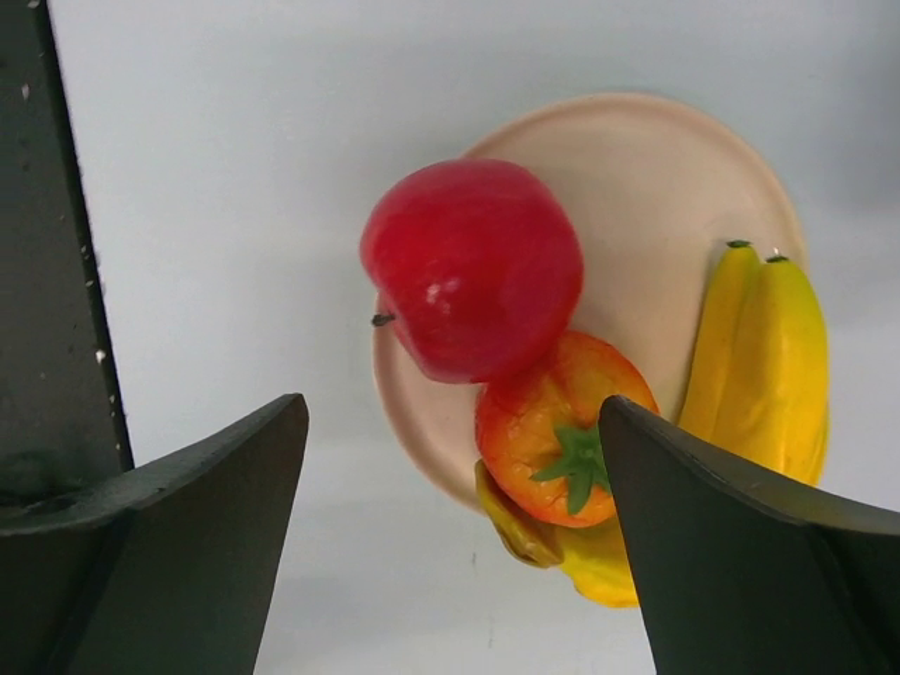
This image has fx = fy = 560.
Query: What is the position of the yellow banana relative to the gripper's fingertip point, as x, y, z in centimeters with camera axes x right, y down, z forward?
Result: 12.2, -1.0, 6.5
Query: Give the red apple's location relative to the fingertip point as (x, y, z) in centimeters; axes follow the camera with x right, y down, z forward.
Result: 0.8, -3.8, 2.4
